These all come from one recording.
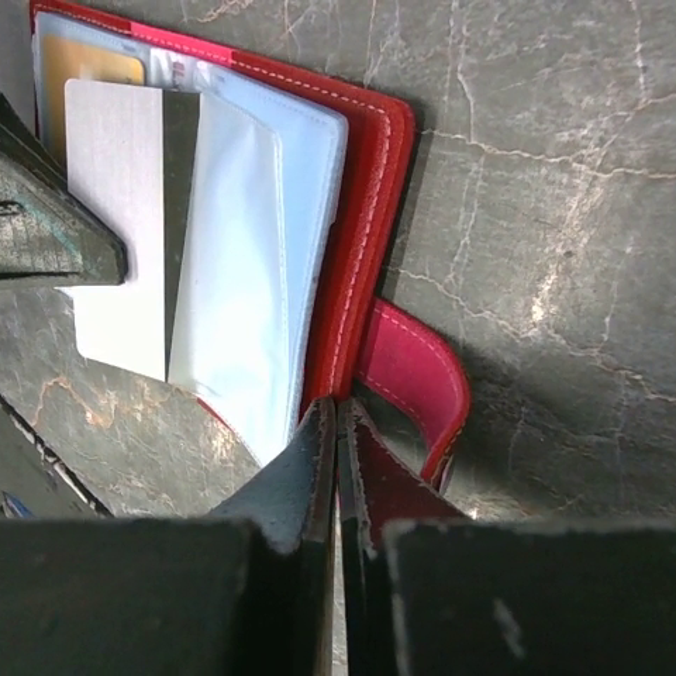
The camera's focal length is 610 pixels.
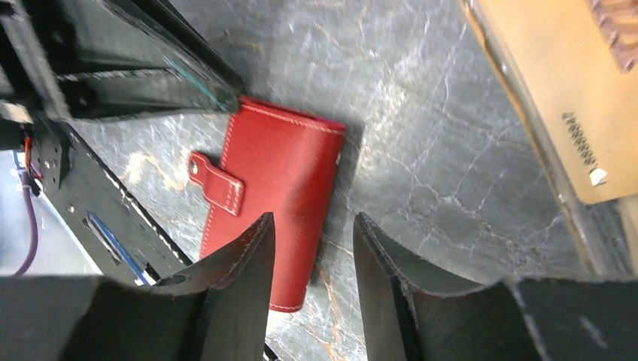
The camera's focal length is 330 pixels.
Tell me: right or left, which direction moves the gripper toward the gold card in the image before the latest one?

left

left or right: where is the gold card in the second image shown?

right

